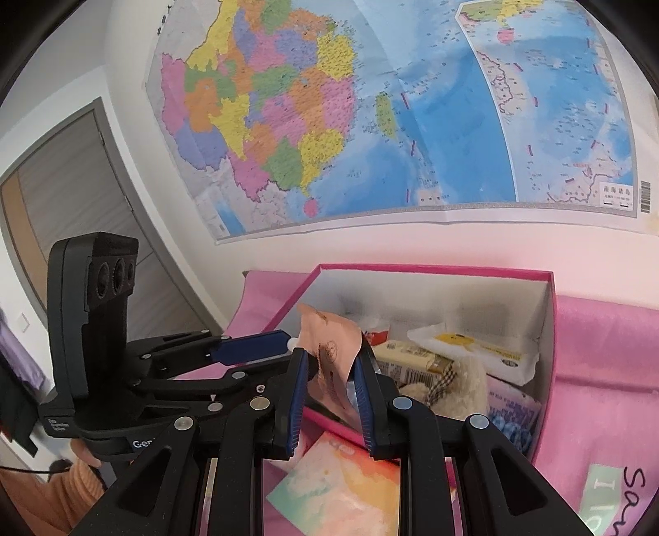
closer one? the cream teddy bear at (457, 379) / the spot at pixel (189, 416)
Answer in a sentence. Of the two, the cream teddy bear at (457, 379) and the spot at pixel (189, 416), the one nearest the camera is the spot at pixel (189, 416).
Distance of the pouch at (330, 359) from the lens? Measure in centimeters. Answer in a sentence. The pouch at (330, 359) lies at roughly 12 centimeters from the camera.
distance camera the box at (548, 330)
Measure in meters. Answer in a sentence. The distance from the camera to the box at (548, 330) is 0.16 meters.
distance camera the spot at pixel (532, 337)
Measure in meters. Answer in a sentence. The estimated depth of the spot at pixel (532, 337) from the camera is 0.21 meters.
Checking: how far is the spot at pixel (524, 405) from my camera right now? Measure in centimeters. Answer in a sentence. Measured from the camera, the spot at pixel (524, 405) is 13 centimeters away.
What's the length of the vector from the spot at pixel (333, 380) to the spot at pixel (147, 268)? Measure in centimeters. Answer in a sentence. The spot at pixel (333, 380) and the spot at pixel (147, 268) are 145 centimeters apart.
